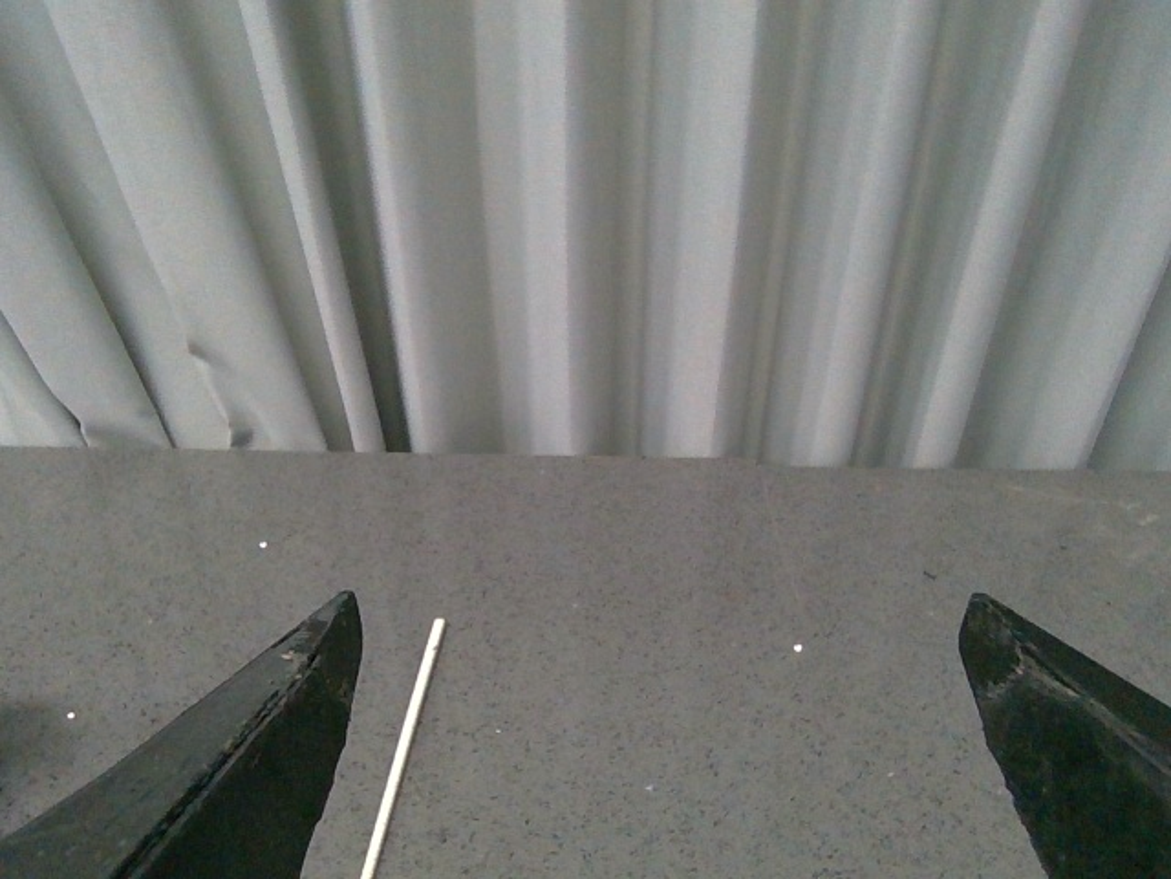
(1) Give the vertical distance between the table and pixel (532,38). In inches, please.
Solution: 13.7
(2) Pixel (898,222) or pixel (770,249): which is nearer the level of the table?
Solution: pixel (770,249)
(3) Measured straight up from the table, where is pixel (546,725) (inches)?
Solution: 0.0
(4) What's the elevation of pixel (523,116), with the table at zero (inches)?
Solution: 11.6
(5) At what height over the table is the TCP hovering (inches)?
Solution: 11.3
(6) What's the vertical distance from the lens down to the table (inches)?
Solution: 14.1
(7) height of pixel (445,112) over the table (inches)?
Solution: 11.7
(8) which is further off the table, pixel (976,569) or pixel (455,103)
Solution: pixel (455,103)
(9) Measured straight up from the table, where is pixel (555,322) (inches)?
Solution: 5.0
